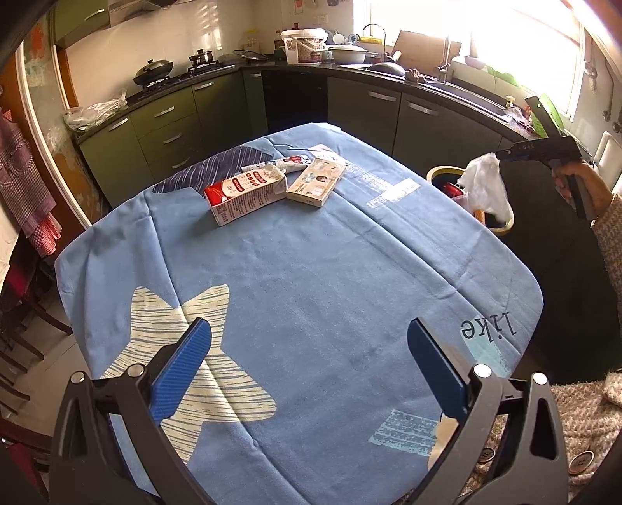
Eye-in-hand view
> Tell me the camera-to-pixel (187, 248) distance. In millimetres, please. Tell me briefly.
About 294 mm from the camera.
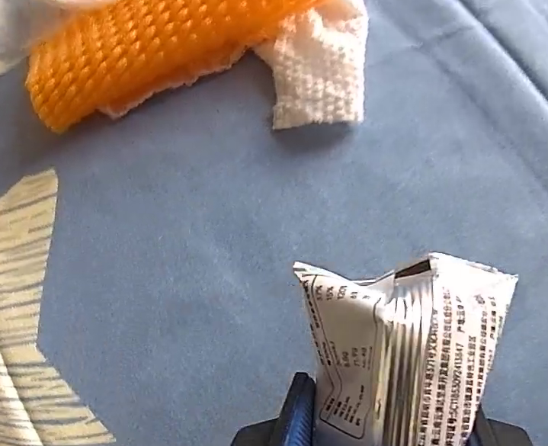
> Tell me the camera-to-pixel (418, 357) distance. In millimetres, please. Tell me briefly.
About 87 mm from the camera.
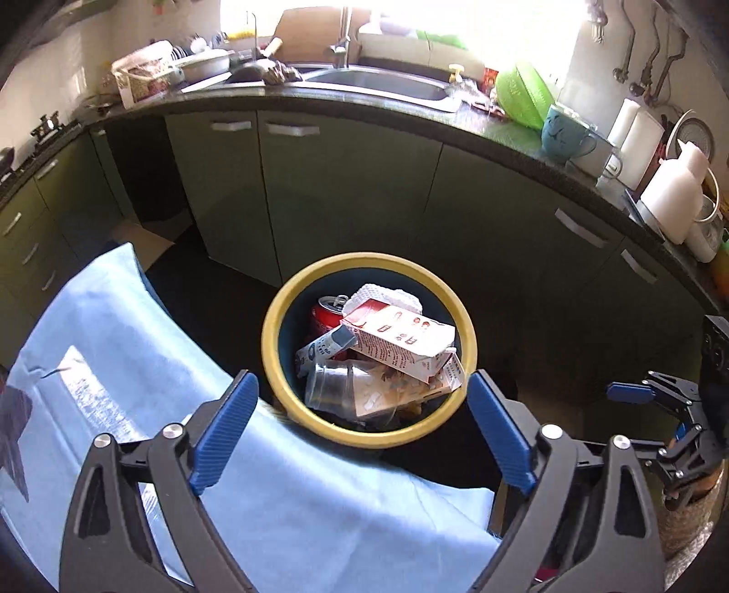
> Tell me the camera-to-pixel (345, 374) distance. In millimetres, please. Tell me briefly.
About 273 mm from the camera.
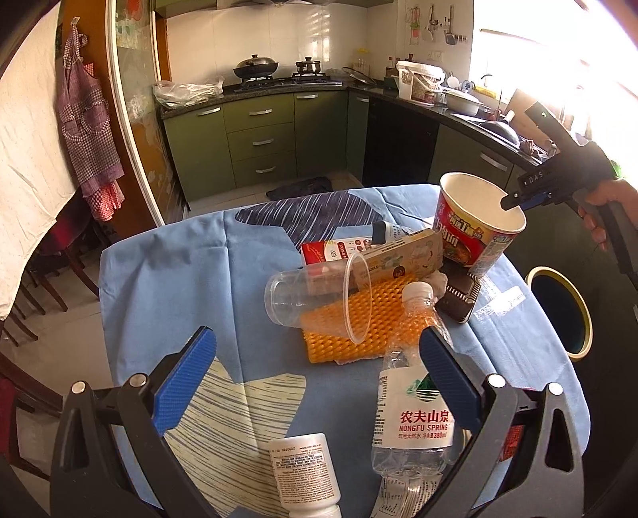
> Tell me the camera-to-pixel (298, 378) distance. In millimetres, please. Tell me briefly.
About 219 mm from the camera.
